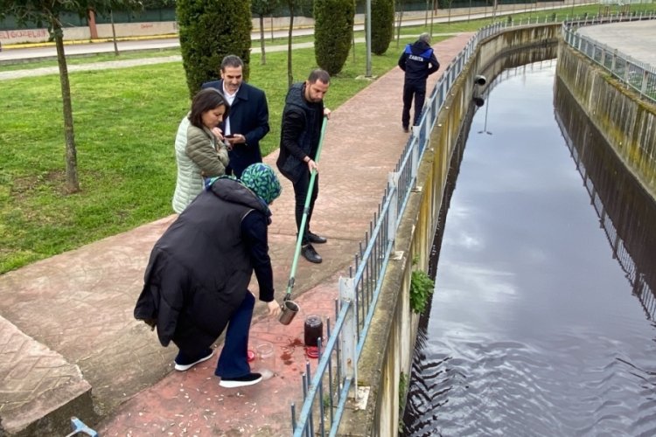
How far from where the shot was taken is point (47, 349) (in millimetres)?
3660

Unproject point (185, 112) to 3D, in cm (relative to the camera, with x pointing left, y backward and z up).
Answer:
(274, -1159, 205)

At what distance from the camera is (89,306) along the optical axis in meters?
4.61

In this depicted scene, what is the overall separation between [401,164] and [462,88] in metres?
8.93

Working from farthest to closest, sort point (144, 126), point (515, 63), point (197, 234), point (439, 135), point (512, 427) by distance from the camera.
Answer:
1. point (515, 63)
2. point (144, 126)
3. point (439, 135)
4. point (512, 427)
5. point (197, 234)

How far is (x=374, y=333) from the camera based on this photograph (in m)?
3.78

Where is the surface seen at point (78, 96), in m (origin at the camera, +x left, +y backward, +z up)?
(5.34, -12.89, 2.61)

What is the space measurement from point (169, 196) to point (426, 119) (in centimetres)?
324

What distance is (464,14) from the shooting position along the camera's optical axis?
52719mm

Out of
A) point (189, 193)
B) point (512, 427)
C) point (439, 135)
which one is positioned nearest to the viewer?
point (189, 193)

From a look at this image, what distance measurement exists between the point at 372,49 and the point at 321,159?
47.8ft

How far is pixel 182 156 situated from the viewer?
4.32 metres

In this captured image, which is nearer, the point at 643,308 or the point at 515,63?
the point at 643,308

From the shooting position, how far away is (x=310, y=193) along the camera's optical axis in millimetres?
4957

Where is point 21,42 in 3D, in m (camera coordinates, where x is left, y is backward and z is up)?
(14.65, -28.80, 8.43)

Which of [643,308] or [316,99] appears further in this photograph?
[643,308]

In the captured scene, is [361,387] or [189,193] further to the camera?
[189,193]

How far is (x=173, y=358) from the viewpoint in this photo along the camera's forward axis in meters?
3.95

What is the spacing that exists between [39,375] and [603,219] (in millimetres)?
9734

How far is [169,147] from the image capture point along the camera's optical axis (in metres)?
9.31

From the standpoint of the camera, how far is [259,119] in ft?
16.6

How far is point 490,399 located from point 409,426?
3.03 ft

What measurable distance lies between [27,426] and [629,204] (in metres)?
10.6
